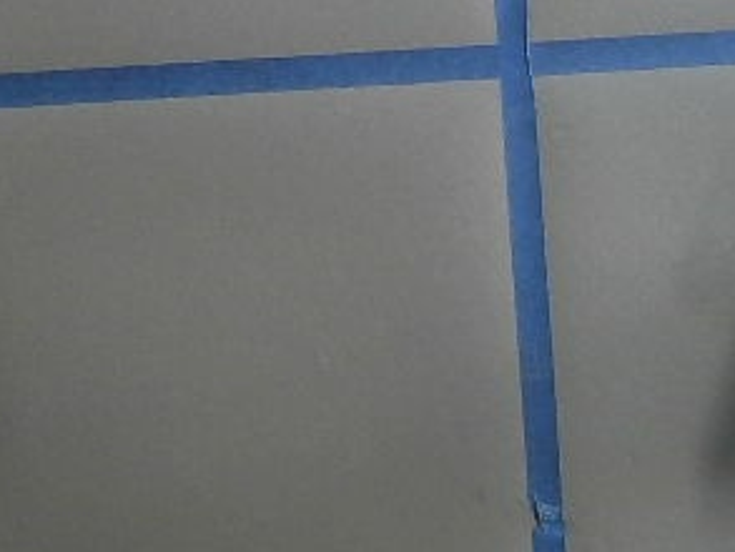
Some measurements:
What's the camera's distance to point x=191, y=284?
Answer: 347 millimeters
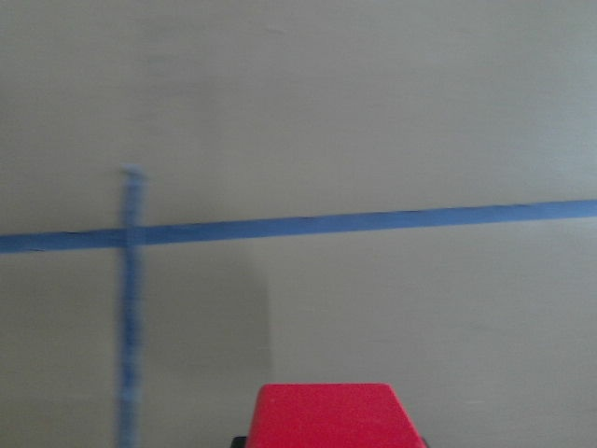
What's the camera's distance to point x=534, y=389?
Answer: 246 millimeters
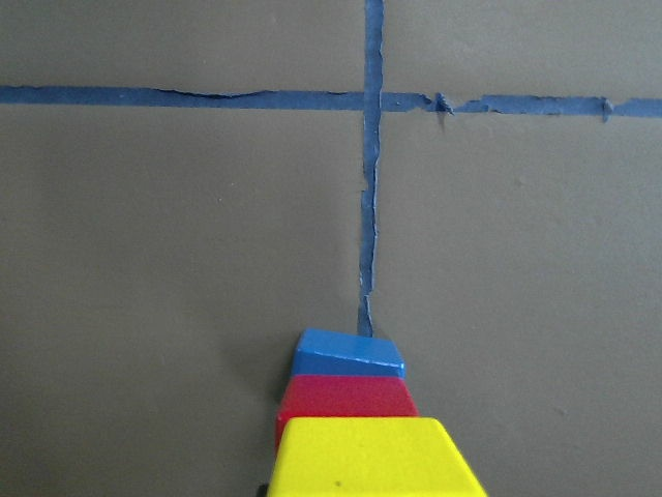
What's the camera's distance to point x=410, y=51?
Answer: 257 millimeters
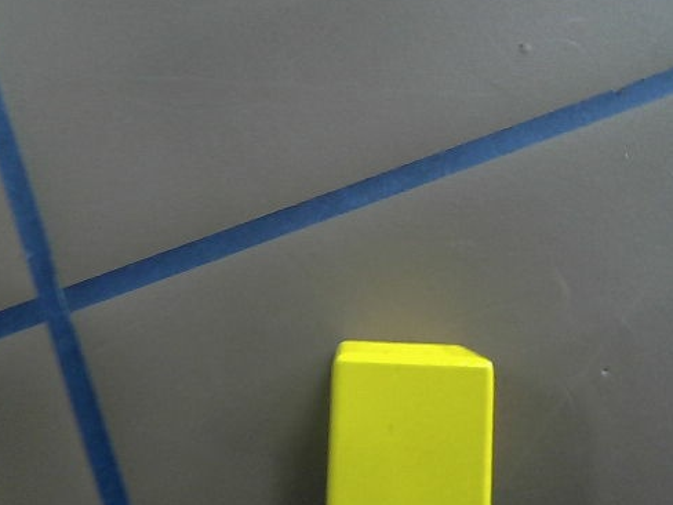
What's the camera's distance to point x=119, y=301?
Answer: 248 millimeters
